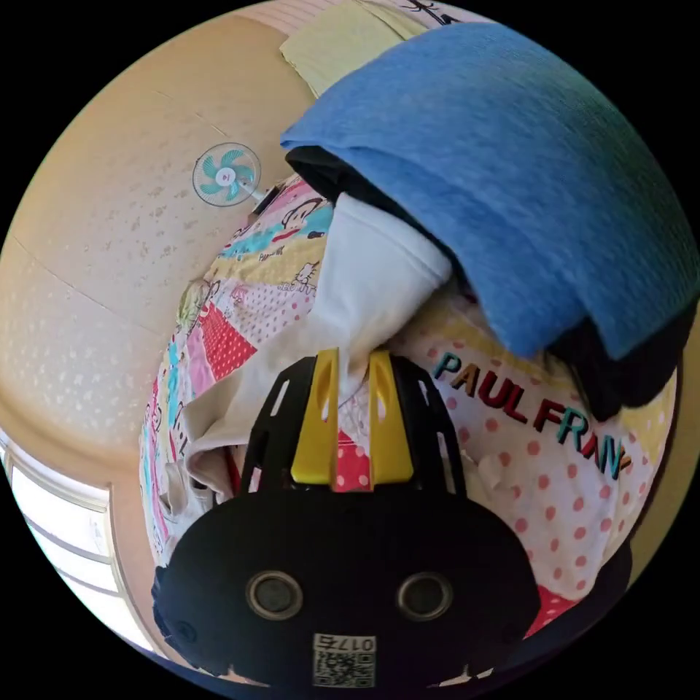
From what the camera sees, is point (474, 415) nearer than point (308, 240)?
Yes

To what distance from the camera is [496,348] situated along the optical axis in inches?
4.43

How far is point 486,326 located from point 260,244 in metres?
0.600

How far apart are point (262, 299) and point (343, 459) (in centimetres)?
29.0

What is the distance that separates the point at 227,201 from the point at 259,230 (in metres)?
0.556

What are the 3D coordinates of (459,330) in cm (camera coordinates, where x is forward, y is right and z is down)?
(13.0, 7.6, -1.8)

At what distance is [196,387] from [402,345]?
18.07 inches

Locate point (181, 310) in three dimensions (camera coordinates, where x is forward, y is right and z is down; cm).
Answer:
(76.9, -80.9, -21.9)

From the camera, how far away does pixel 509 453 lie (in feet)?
0.274

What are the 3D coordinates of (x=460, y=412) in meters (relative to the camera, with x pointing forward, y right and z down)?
(0.110, 0.067, 0.033)

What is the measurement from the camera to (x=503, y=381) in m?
0.103

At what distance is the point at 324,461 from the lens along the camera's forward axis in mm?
62

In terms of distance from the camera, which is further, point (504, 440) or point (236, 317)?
point (236, 317)

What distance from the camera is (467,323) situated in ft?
0.425

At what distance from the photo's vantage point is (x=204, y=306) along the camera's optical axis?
655mm

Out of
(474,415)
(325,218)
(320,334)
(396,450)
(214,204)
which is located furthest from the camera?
(214,204)

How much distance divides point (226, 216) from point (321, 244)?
111.4 cm

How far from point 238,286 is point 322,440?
1.559ft

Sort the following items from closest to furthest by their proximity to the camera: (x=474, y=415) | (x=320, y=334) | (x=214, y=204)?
(x=474, y=415) < (x=320, y=334) < (x=214, y=204)

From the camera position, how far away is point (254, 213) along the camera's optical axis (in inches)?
34.19

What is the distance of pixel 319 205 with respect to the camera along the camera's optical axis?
0.362 metres

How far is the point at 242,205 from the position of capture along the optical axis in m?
0.910

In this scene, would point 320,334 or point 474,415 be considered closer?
point 474,415
